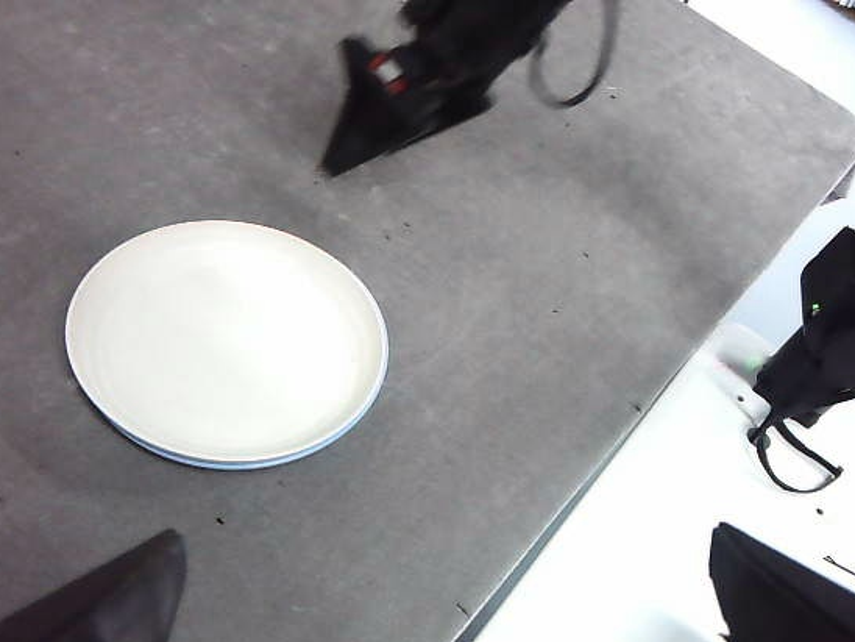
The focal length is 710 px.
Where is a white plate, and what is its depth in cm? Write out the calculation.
Pixel: (225, 342)
Edges: (66, 344), (387, 344)
Apparent size = 387 − 66 = 321 px
True size ≈ 21.1 cm
Depth = focal length × true size ÷ apparent size = 710 × 21.1 ÷ 321 = 46.7 cm
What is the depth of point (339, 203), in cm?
60.8
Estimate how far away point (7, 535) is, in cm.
40.3
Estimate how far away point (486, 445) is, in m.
0.510
